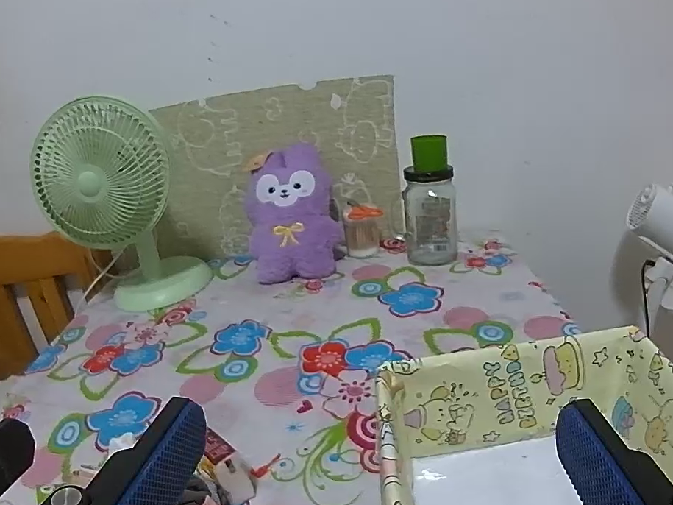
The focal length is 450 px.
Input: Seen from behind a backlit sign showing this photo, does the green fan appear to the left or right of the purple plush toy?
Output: Right.
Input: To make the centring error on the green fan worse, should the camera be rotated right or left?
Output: Right.
